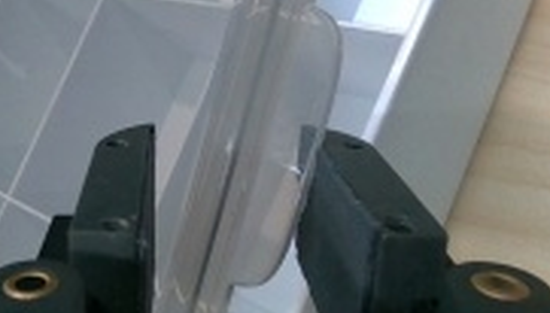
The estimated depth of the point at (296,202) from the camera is 0.095 m.
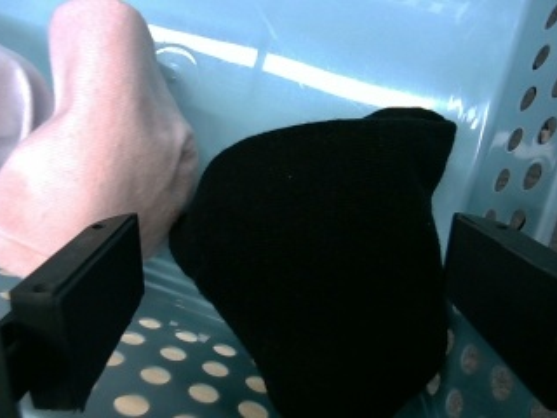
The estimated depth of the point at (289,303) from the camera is 0.127 m.
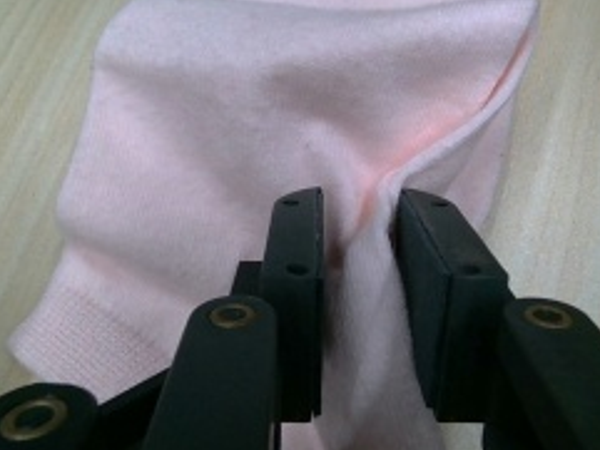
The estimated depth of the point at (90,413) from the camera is 0.060 m.
